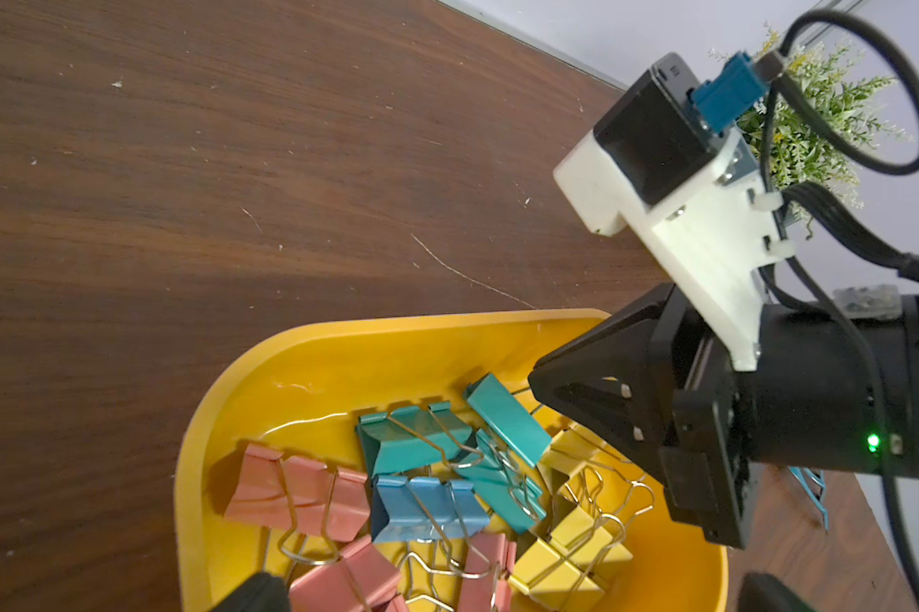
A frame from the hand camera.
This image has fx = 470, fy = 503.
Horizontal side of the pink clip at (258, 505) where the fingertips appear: right
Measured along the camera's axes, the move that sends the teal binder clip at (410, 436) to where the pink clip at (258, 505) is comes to 5.1 cm left, 1.5 cm down and 4.1 cm back.
